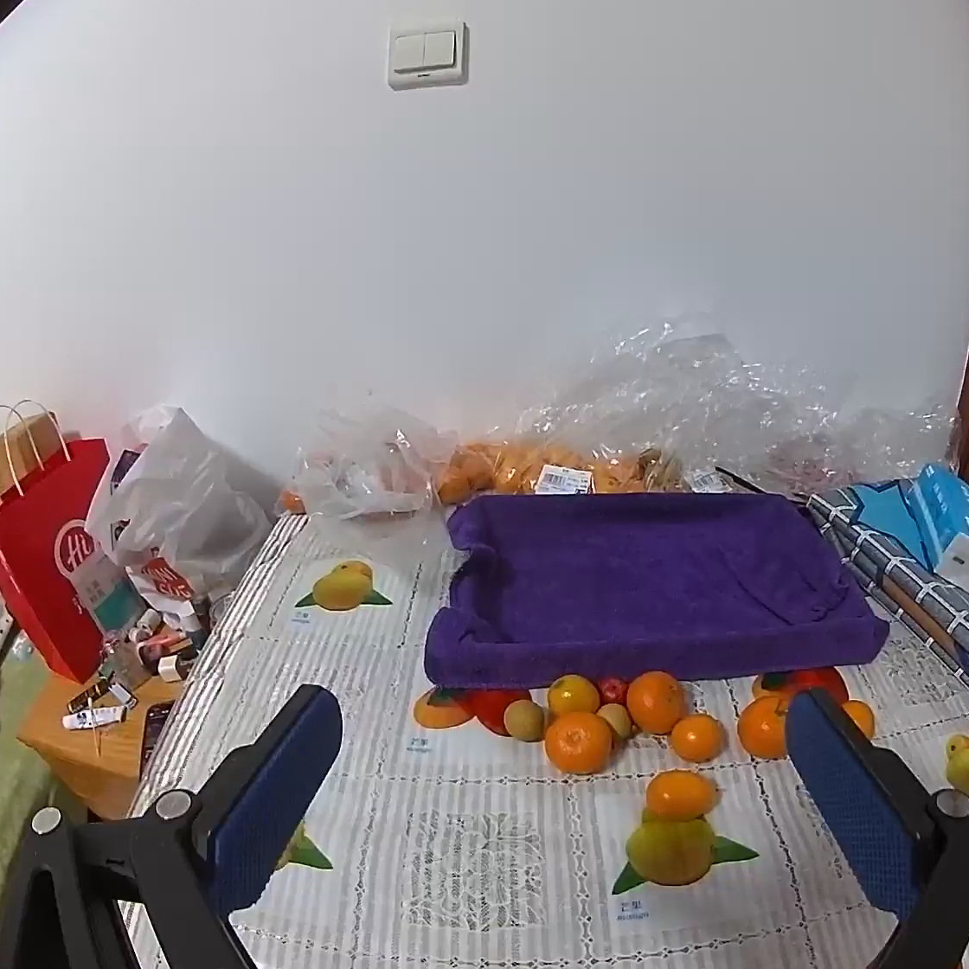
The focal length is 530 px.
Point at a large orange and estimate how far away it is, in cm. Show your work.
Location: (657, 704)
Opposite edges: (636, 724), (675, 678)
Size in pixels = sqrt((675 - 636)^2 + (724 - 678)^2) = 60 px
Actual size: about 4.0 cm
Depth = focal length * actual size / size in pixels = 530 * 4.0 / 60 = 35.3 cm
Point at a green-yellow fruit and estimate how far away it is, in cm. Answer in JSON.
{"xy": [671, 853], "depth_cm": 26.3}
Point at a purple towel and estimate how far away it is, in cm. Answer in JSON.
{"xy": [696, 587], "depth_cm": 46.4}
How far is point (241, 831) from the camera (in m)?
0.063
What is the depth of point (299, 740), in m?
0.087
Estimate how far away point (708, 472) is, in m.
0.580
